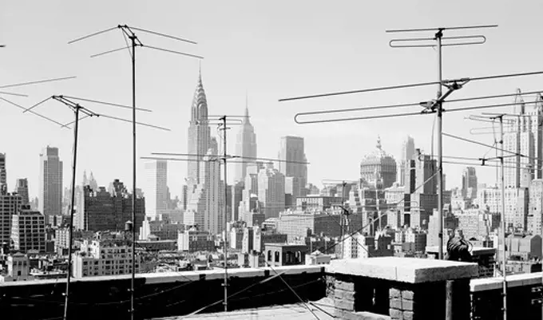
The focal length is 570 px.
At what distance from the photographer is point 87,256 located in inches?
2702

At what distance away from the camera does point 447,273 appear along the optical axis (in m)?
2.79

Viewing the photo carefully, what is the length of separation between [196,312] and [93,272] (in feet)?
215

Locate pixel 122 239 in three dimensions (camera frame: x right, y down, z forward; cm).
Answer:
(-2038, 1082, 7794)

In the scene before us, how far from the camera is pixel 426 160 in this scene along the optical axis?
1229cm

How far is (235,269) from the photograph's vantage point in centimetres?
612

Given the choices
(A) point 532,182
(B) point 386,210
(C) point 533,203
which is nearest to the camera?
(B) point 386,210

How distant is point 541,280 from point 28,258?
217 feet

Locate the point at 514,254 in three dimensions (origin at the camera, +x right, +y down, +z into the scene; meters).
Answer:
(26.89, 10.51, 62.97)

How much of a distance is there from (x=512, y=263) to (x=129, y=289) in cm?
4803

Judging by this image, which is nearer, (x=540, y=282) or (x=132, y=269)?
(x=132, y=269)

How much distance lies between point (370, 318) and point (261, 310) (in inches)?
122

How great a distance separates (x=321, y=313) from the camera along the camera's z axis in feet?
17.9

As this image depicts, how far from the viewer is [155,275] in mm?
5625

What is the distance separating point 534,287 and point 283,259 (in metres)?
28.7

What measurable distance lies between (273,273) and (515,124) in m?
3.40

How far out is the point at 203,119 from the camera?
24.6 feet

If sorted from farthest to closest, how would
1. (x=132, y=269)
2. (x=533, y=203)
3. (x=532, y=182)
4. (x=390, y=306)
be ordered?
(x=533, y=203)
(x=532, y=182)
(x=132, y=269)
(x=390, y=306)

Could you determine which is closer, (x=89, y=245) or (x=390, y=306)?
(x=390, y=306)

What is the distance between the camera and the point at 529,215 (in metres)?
79.1

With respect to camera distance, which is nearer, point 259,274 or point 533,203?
point 259,274

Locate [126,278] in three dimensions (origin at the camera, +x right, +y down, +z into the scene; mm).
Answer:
(-1373, 1127, 5395)

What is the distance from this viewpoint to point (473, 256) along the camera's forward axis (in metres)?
6.50
